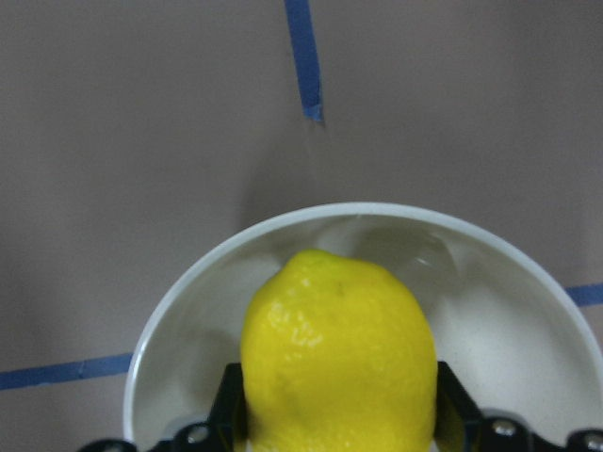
[INFO] the spot at pixel (425, 325) distance to camera: 15 centimeters
[INFO] distance from camera to the spot at pixel (255, 144): 19 centimeters
[INFO] range to the spot at pixel (584, 230): 19 centimeters
[INFO] sensor-to-spot at pixel (470, 110) distance: 18 centimeters
[INFO] less depth (the spot at pixel (380, 404) vs the spot at pixel (86, 305)): The spot at pixel (380, 404)
[INFO] point-to-point distance the spot at pixel (255, 144)–the spot at pixel (403, 81): 7 centimeters
